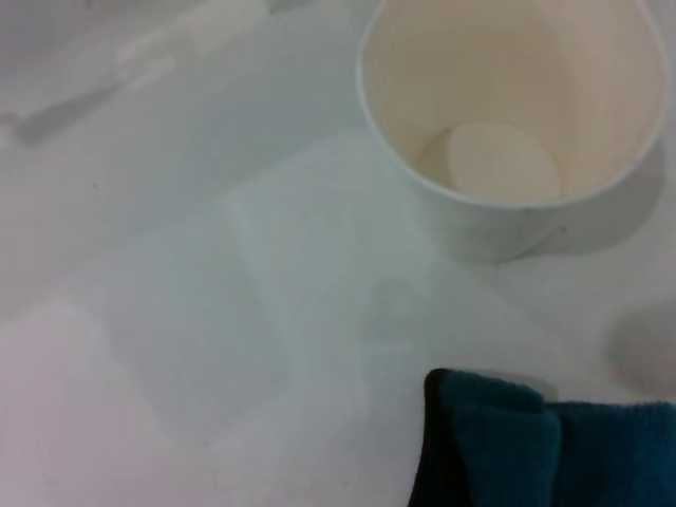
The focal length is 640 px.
1. From this vantage point, how far off is point [421, 235], in centimeters? Just the number.
23.1
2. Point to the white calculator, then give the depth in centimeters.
not visible
3. Checking: how far is the table located at [390, 306] from my camera right now, in centimeters? Just the number.
22.6
